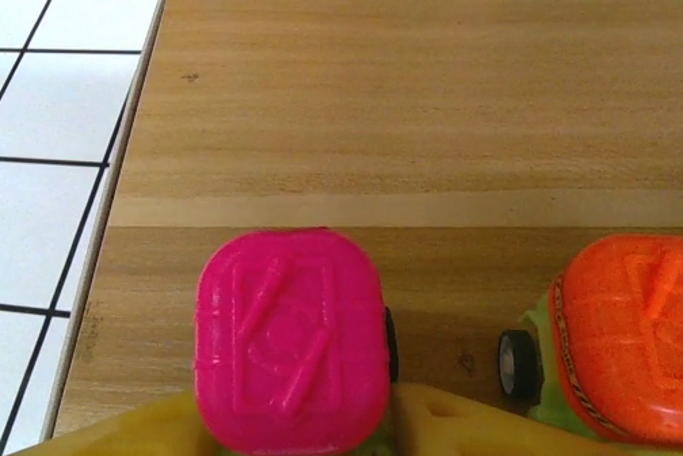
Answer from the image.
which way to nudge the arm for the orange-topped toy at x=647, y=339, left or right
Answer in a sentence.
To grasp the orange-topped toy at x=647, y=339, the jaws have to slide right.
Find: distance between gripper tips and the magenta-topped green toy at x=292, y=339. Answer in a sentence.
The magenta-topped green toy at x=292, y=339 sits 0.03 m from the gripper's fingertips.
